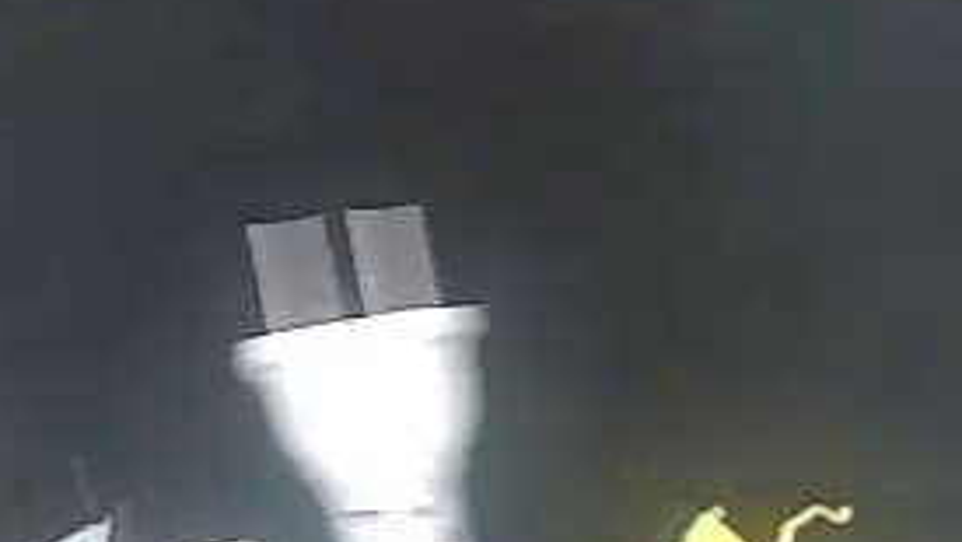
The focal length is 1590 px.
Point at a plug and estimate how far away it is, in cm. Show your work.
Position in the image: (365, 421)
Endpoints: (267, 421), (477, 421)
Apparent size = 477 - 267 = 210 px
True size ~ 2.8 cm
Distance from the camera = focal length * true size / apparent size = 1590 * 2.8 / 210 = 21.2 cm
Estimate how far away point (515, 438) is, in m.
0.215
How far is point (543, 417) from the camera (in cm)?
21.5
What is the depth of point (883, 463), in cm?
21.6
